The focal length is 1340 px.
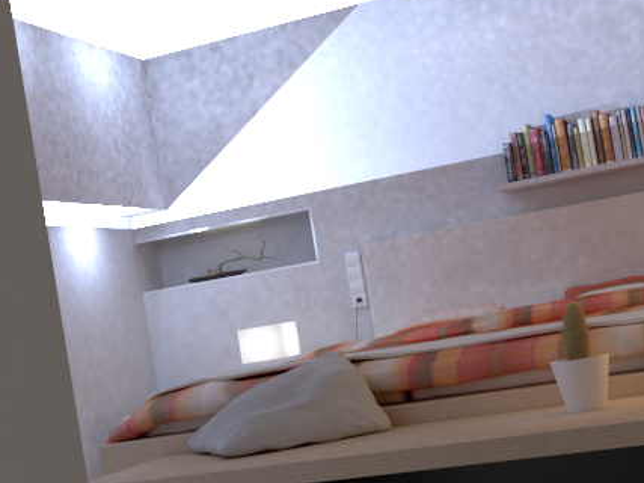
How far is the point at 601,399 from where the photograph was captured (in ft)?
11.2

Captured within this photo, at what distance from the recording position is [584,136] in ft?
21.2

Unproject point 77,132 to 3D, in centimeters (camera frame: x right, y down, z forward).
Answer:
(-118, -53, 641)

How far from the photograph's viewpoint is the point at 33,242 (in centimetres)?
145

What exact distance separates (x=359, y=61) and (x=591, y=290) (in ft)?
5.47

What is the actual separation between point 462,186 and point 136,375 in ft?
6.42

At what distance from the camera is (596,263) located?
655 cm

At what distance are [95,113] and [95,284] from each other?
0.87 meters

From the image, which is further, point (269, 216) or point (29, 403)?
point (269, 216)

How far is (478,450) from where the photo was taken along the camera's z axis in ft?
10.1

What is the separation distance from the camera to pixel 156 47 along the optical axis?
732cm

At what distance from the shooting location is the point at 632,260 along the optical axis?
6496 mm

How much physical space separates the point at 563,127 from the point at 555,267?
67cm

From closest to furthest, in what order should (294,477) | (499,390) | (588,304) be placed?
1. (294,477)
2. (499,390)
3. (588,304)

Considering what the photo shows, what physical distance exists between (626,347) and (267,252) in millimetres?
3896

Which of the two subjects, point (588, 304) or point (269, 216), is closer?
point (588, 304)

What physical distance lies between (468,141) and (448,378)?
3.13 meters

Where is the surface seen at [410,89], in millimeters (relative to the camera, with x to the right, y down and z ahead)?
(439, -759, 6918)

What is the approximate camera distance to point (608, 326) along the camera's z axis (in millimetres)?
3874

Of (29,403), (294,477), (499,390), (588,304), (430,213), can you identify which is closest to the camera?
(29,403)

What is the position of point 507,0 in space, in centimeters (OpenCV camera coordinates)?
(89, -117, 678)

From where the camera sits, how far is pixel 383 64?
6.96 meters

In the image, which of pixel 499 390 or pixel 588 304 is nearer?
pixel 499 390
